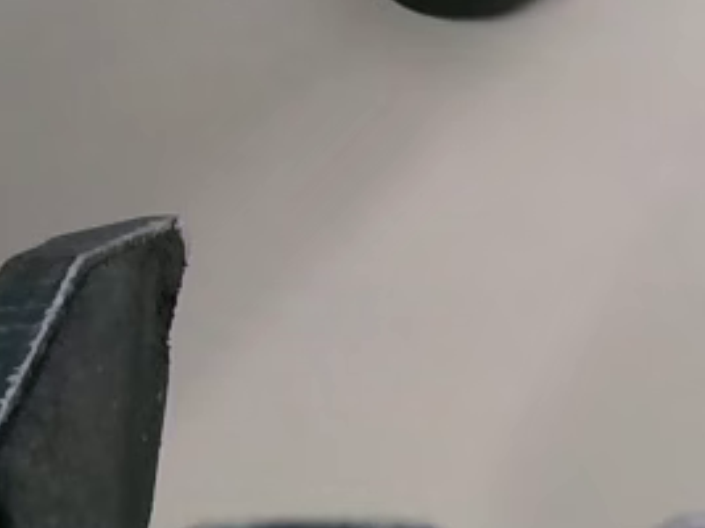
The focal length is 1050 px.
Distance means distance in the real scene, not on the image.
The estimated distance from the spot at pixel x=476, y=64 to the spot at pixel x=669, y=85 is 4.6 centimeters.
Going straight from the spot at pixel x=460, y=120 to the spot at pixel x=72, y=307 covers 17.5 centimeters.
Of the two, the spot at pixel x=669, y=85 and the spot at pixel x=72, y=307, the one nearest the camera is the spot at pixel x=72, y=307.
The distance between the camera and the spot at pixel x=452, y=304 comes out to 22.4 centimeters.
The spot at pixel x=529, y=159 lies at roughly 23.6 centimeters from the camera.
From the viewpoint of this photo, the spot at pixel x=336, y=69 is 24.5 centimeters away.
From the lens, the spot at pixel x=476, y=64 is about 24.5 centimeters away.
